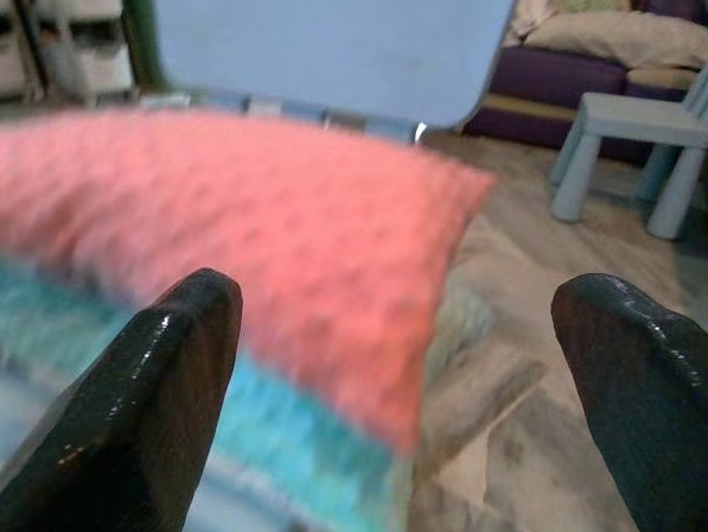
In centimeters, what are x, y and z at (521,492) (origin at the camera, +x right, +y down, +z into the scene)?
(24.1, 32.6, 69.8)

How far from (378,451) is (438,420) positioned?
569 millimetres

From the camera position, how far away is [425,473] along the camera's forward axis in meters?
0.716

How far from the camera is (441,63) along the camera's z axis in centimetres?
40.8

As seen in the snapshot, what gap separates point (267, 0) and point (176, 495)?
477 millimetres

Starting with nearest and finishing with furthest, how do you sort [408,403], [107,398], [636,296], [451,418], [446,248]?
1. [107,398]
2. [636,296]
3. [408,403]
4. [446,248]
5. [451,418]

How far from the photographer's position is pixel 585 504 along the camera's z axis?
68.9cm

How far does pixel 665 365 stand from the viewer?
68mm

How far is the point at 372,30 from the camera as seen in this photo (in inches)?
16.61

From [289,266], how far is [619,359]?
0.177 metres

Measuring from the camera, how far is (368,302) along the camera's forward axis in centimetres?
22.9

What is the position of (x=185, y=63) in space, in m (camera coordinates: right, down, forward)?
(-0.177, -0.212, 0.505)

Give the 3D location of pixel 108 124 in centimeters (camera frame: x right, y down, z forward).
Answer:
(-16.4, -9.4, 32.2)

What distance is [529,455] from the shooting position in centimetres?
74.8

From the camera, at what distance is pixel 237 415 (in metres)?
0.271

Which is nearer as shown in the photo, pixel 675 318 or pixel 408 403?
pixel 675 318

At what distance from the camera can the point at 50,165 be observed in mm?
296

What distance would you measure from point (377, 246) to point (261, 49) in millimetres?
317

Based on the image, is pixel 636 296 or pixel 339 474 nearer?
pixel 636 296

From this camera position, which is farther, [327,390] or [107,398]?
[327,390]

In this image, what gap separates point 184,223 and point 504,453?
66.4 centimetres

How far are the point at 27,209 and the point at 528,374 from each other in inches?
31.21

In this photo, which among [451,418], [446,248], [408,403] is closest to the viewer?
[408,403]
